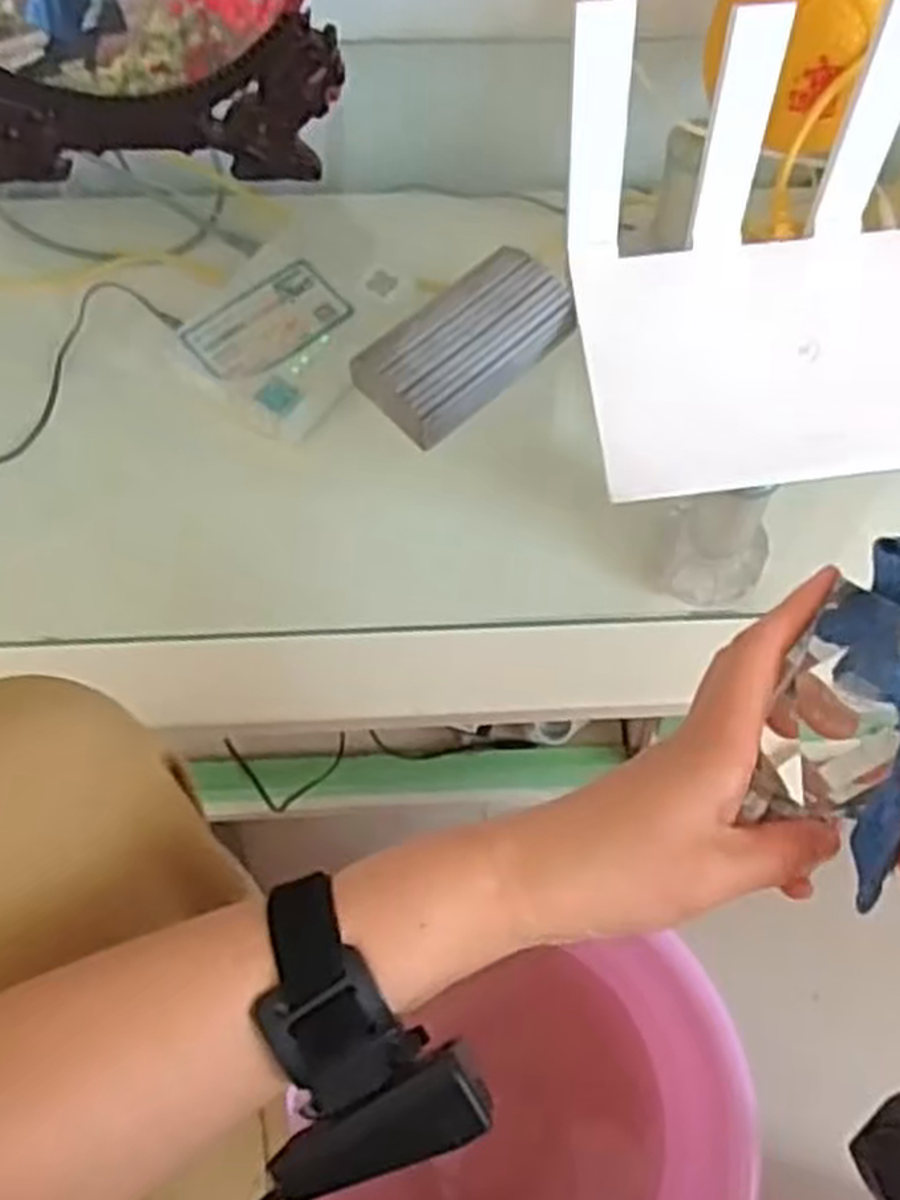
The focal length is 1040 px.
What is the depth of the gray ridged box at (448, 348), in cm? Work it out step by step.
Opposite edges: (381, 412), (557, 274)
Physical size ≈ 11.3 cm
Size in pixels = √((557 − 381)² + (412 − 274)²) = 224 px
Depth = focal length × physical size ÷ size in pixels = 1040 × 11.3 ÷ 224 = 52.5 cm
